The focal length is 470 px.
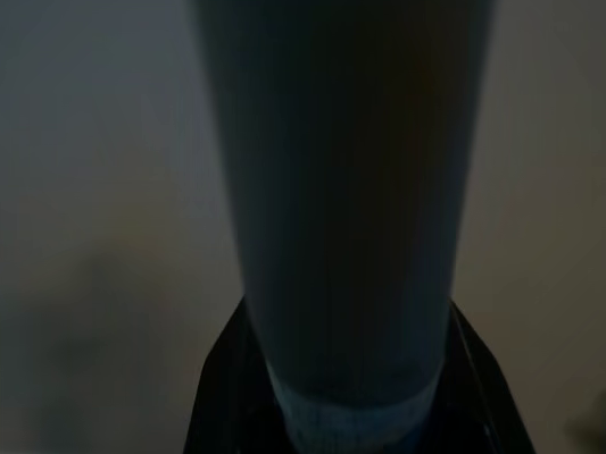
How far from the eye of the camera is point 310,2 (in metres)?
0.043

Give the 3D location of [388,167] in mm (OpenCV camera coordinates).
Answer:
(8, -6, 46)

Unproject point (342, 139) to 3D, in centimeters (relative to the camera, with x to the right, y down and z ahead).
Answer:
(0.4, -0.9, 4.5)

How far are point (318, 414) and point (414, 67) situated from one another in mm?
44

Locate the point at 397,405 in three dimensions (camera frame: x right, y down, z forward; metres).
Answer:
(0.012, 0.022, 0.057)

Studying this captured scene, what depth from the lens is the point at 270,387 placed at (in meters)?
0.065

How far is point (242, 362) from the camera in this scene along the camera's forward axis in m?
0.070

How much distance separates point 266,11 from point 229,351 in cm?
5.2

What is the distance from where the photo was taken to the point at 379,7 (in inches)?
1.63

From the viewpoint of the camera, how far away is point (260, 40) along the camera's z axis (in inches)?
1.90

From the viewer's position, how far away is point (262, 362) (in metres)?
0.068

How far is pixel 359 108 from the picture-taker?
4.3 cm

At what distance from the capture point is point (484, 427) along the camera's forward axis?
0.064 m

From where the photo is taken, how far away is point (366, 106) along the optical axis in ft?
0.142
